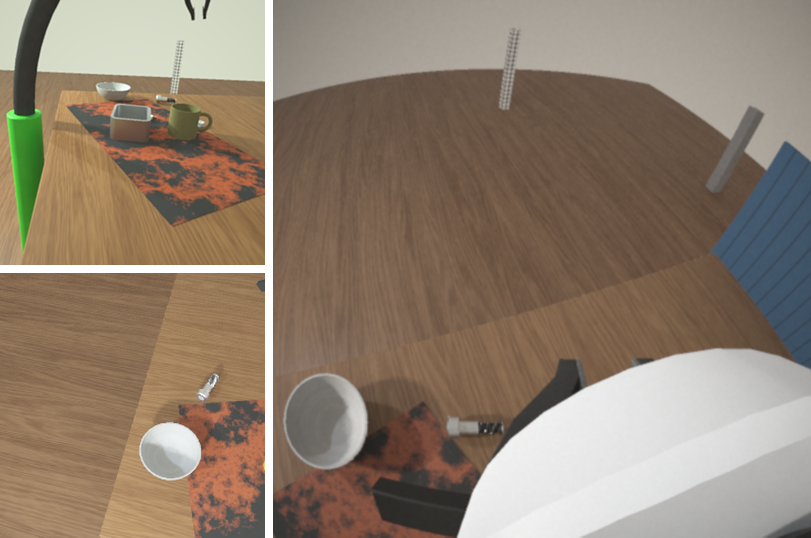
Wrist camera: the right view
The end-effector-frame vertical offset from the gripper line to the bowl comes out to sixteen centimetres down.
Viewed through the wrist-mounted camera, the bolt is displaced vertically from the gripper's boresight by fifteen centimetres down.
The axial distance from the jaws to the bolt is twenty-one centimetres.
Compared with the fingertips, the bolt sits off to the side by thirteen centimetres left.
Compared with the fingertips, the bowl sits off to the side by thirty-four centimetres left.
